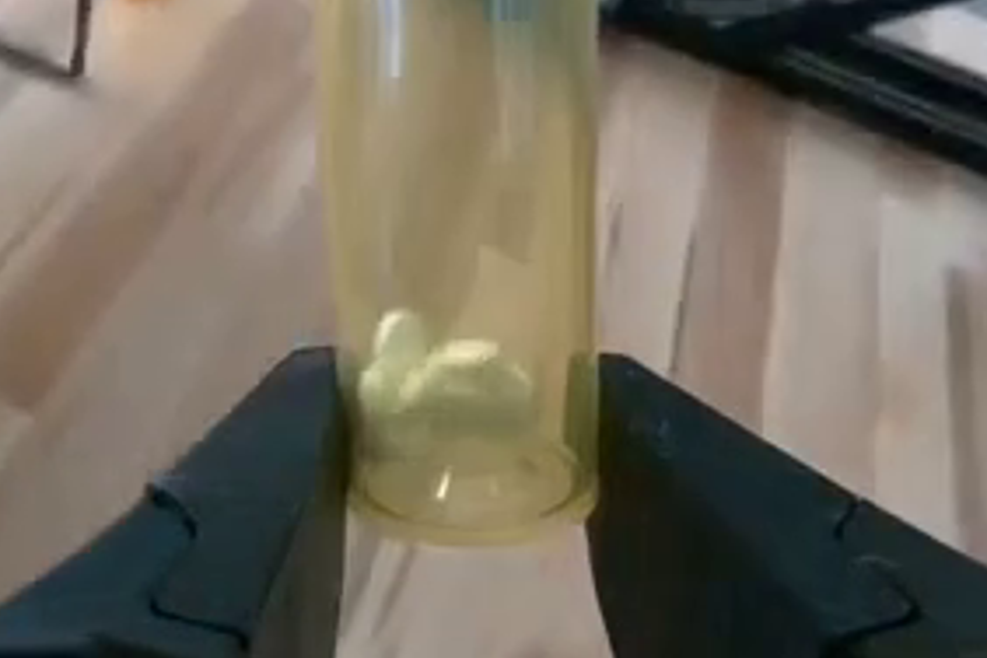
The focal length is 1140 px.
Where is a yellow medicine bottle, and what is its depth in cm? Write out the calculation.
Location: (449, 138)
Opposite edges: (320, 142), (596, 125)
Apparent size = √((596 − 320)² + (142 − 125)²) = 277 px
True size ≈ 2.4 cm
Depth = focal length × true size ÷ apparent size = 1140 × 2.4 ÷ 277 = 9.9 cm
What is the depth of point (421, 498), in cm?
9.9
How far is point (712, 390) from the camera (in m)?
0.486
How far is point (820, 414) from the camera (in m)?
0.491
